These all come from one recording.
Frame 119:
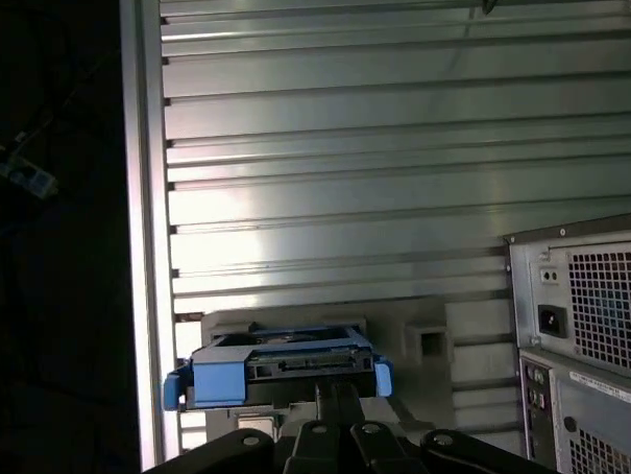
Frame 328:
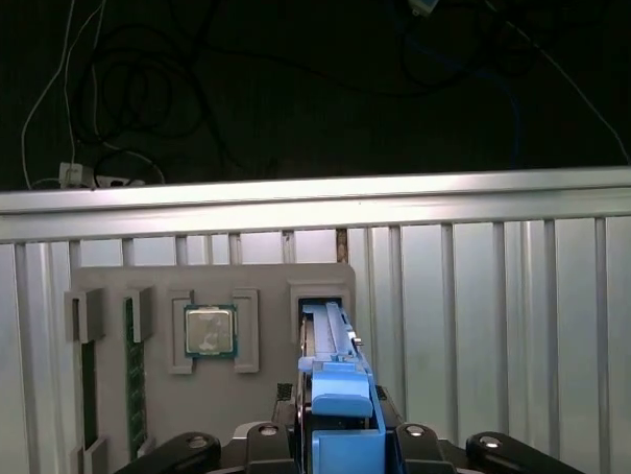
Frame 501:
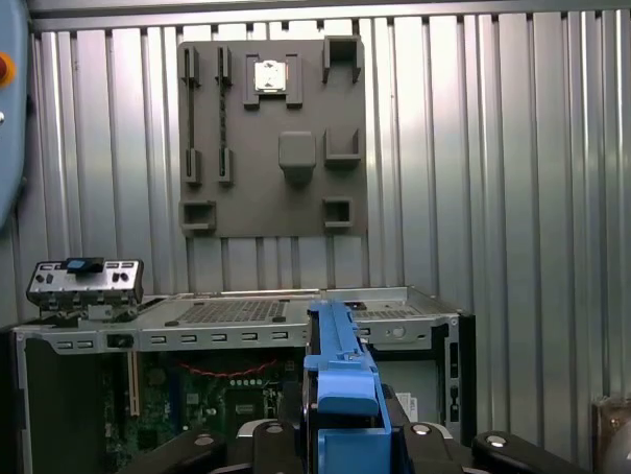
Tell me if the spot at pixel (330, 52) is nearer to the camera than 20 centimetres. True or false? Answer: false
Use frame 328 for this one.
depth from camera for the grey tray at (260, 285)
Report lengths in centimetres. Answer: approx. 29.8 centimetres
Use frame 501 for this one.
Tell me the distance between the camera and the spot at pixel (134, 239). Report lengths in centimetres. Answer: approx. 46.1 centimetres
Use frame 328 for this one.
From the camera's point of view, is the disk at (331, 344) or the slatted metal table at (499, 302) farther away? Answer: the slatted metal table
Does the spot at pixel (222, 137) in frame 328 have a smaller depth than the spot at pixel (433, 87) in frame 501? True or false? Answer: false
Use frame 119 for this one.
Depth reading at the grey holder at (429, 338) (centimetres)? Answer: approx. 34.3 centimetres
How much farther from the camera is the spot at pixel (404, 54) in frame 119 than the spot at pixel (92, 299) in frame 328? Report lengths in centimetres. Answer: 10.8 centimetres
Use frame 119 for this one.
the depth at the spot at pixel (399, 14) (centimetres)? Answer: approx. 39.0 centimetres
